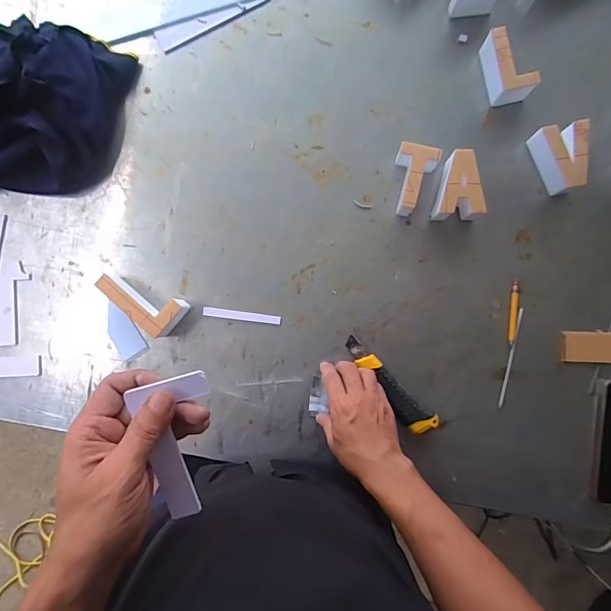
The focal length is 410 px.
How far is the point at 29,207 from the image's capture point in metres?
0.59

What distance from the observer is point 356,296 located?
22.33 inches

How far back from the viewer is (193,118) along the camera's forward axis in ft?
1.94

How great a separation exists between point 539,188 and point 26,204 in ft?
2.41

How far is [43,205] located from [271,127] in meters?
0.35

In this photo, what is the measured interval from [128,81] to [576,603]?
5.842 ft

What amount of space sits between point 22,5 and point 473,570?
919mm

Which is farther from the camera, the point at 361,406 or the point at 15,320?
the point at 15,320

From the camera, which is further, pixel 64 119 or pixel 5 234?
pixel 5 234

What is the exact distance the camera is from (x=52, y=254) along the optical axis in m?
0.59

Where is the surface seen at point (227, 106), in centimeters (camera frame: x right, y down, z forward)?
(-11.3, -28.7, 58.9)

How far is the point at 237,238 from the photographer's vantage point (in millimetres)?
577

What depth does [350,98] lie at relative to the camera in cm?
57.9

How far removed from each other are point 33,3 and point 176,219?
386 millimetres

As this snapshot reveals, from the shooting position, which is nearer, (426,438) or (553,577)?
(426,438)

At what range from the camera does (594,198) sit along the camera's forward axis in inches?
22.16

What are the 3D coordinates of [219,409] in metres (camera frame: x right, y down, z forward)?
(-0.120, 0.146, 0.572)

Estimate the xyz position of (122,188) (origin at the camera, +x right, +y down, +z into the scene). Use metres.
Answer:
(-0.264, -0.170, 0.589)

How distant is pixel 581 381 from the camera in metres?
0.56

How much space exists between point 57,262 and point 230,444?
1.180ft

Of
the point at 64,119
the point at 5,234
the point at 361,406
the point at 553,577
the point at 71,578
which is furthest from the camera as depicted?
the point at 553,577

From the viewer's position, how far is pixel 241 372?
1.877 feet

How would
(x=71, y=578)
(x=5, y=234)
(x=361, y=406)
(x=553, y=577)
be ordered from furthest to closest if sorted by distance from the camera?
(x=553, y=577) → (x=5, y=234) → (x=361, y=406) → (x=71, y=578)
